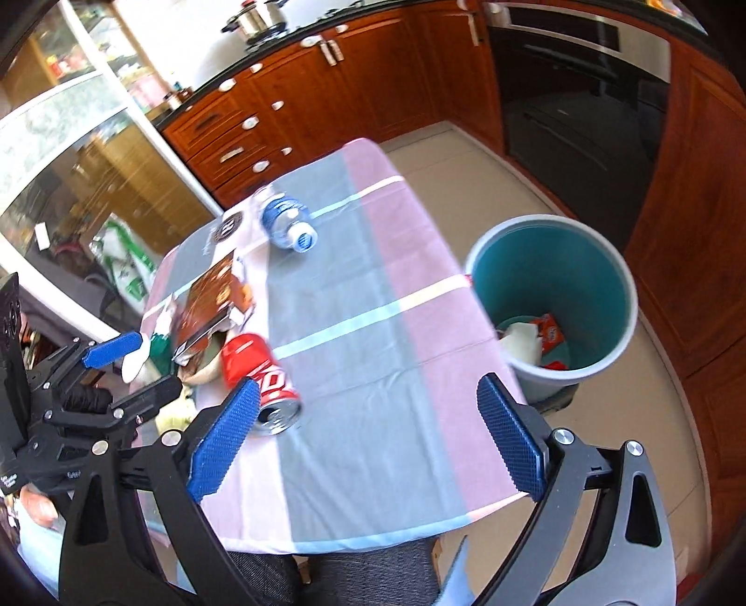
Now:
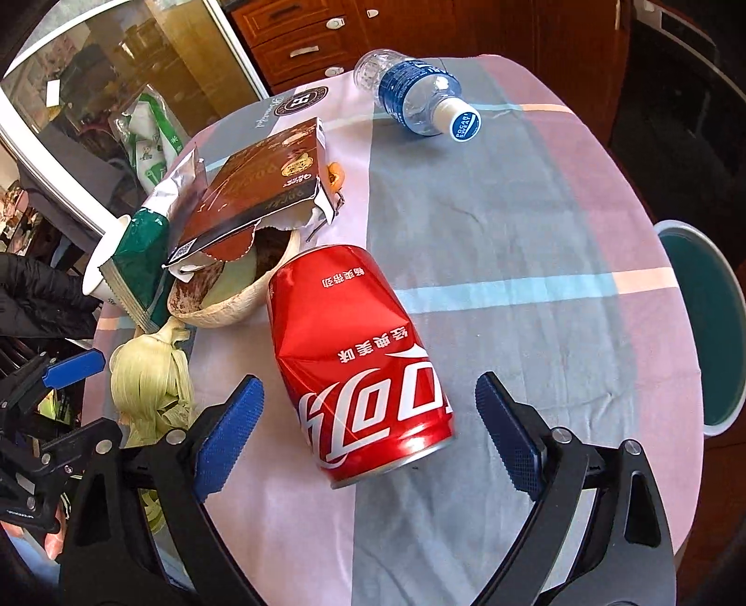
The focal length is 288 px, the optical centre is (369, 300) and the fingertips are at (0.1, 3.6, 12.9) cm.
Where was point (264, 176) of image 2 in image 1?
[210, 304]
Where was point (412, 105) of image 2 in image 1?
[278, 234]
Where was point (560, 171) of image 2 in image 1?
[375, 241]
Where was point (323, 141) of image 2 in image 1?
[238, 271]
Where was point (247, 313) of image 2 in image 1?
[217, 372]
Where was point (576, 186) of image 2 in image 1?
[385, 248]
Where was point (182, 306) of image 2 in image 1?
[186, 377]
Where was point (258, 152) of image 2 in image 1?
[206, 284]
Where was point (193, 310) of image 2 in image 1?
[191, 377]
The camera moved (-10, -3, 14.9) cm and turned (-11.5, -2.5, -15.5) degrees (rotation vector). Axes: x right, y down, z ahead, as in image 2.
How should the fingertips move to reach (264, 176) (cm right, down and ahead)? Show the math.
In image 1: (210, 304)
Lens distortion: too large to triangulate
Depth ≈ 16.3 cm
Right of the camera ≈ -6.7 cm
Down from the camera ≈ -7.9 cm
From the fingertips = (right, down, depth) - fingertips = (-6.7, -7.9, 16.3) - (0.1, 3.6, 12.9) = (-6.8, -11.5, 3.4) cm
Would closing now pinch that exact spot? no
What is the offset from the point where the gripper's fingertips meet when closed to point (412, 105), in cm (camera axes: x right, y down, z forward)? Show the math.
In image 1: (278, 234)
Lens distortion: too large to triangulate
Depth ≈ 18.0 cm
Right of the camera ≈ 3.3 cm
Down from the camera ≈ -14.8 cm
From the fingertips = (right, down, depth) - fingertips = (3.3, -14.8, 18.0) - (0.1, 3.6, 12.9) = (3.2, -18.4, 5.1) cm
Would closing now pinch that exact spot? no
